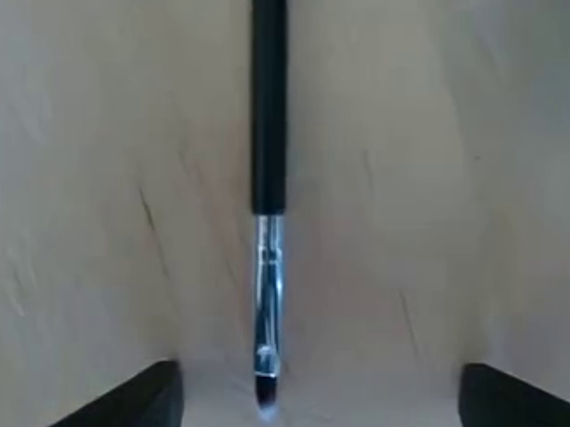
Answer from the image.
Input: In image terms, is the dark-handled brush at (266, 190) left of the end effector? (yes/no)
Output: Yes
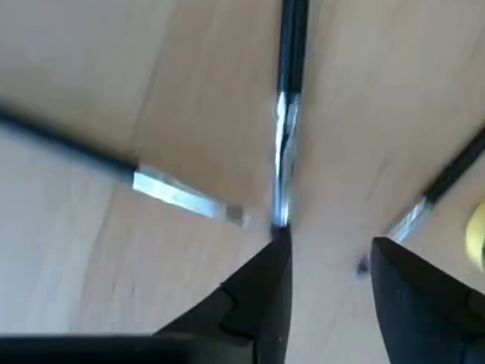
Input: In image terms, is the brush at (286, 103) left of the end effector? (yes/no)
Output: Yes
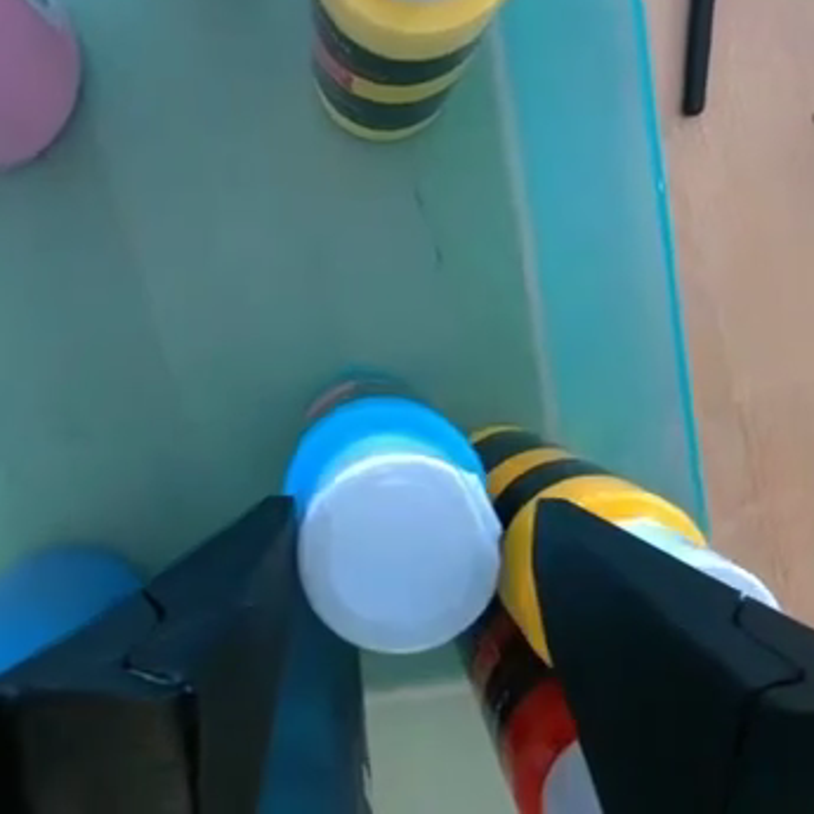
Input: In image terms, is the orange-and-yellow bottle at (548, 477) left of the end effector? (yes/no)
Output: No
